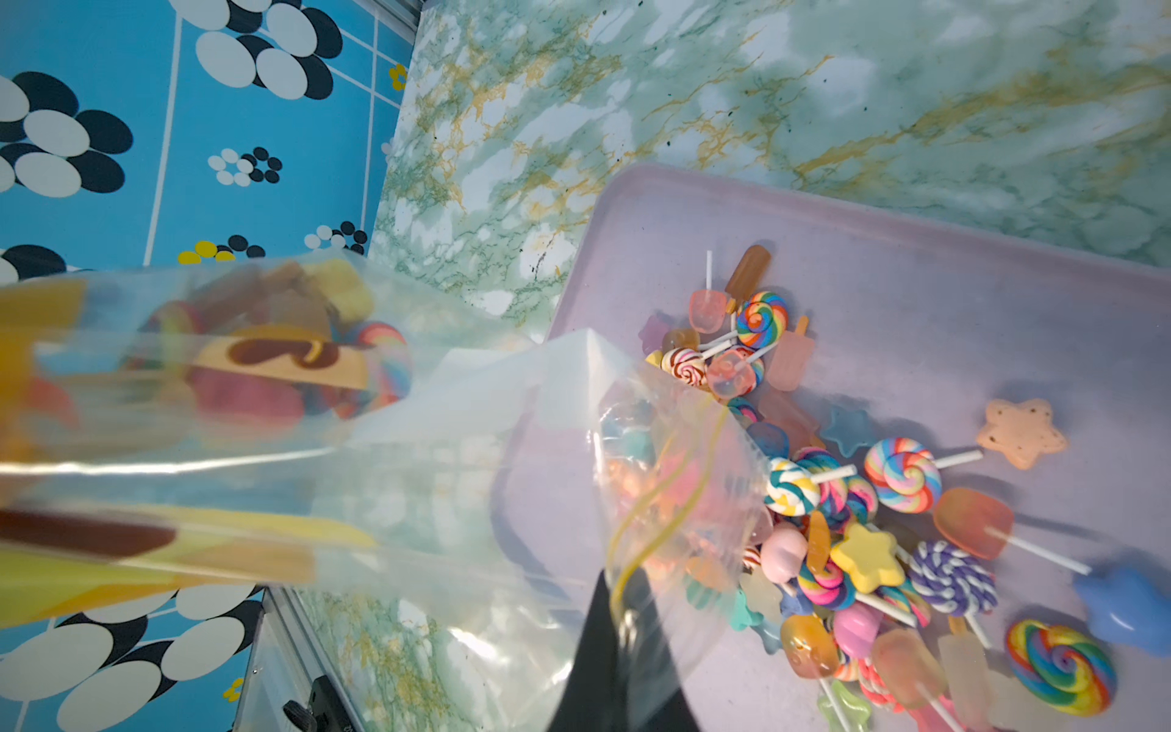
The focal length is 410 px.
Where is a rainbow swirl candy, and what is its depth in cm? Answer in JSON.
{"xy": [1063, 667], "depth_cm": 13.7}
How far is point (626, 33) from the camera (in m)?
0.302
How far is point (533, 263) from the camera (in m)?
0.328
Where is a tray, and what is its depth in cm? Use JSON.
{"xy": [953, 316], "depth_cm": 17.0}
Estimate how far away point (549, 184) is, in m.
0.330
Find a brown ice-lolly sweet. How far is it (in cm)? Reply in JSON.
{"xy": [754, 263], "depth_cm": 21.9}
